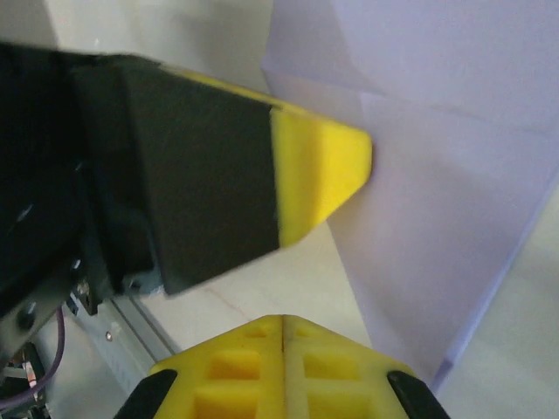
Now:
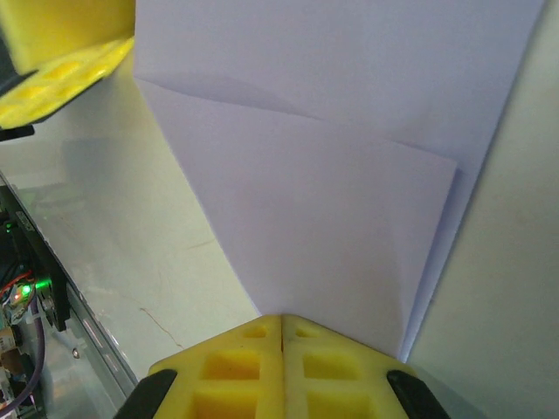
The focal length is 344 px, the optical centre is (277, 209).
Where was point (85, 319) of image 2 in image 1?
[124, 303]
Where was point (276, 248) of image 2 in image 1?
[384, 230]
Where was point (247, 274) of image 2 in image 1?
[347, 253]
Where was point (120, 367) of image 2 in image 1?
[164, 348]
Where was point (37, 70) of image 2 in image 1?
moved
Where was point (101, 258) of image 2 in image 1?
hidden
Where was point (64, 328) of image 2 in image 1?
[95, 312]
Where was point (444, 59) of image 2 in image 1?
out of view
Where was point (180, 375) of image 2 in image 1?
on the gripper
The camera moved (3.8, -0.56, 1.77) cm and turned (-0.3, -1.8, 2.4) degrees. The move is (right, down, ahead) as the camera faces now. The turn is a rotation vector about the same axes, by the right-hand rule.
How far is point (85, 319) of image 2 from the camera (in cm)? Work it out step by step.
In image 1: (124, 303)
Lens distortion: small
With the camera's turn undone = (124, 303) rotated by (0.3, 1.8, -2.4) degrees = (141, 306)
Disparity in x = 141 - 85 = 56 px
Pixels from centre = 141 - 277 = -136 px
Depth = (focal length * move right - pixels from centre * move ahead) / disparity = (344 * 3.8 - (-136) * 1.77) / 56 = (1307.2 - (-240.72)) / 56 = 1547.92 / 56 = 27.6 cm
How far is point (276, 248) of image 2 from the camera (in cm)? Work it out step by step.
In image 1: (384, 230)
Lens distortion: small
With the camera's turn undone = (384, 230) rotated by (0.3, 1.8, -2.4) degrees = (397, 224)
Disparity in x = 397 - 276 = 121 px
Pixels from centre = 397 - 277 = 120 px
Depth = (focal length * move right - pixels from centre * move ahead) / disparity = (344 * 3.8 - 120 * 1.77) / 121 = (1307.2 - 212.4) / 121 = 1094.8 / 121 = 9.0 cm
